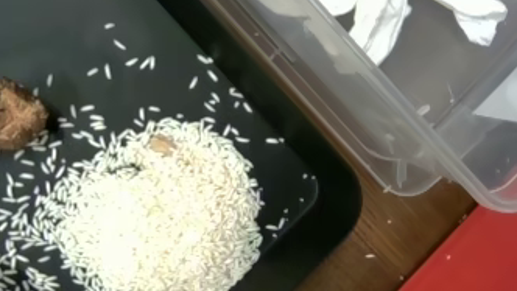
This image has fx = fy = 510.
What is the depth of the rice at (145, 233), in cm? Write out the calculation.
Actual size ≈ 10.9 cm
Opposite edges: (84, 288), (237, 152)
Size in pixels = √((237 - 84)² + (288 - 152)²) = 205 px
Distance from the camera = focal length · actual size / size in pixels = 510 · 10.9 / 205 = 27.1 cm
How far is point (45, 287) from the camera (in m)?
0.264
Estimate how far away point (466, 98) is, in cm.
29.0
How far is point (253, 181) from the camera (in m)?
0.280
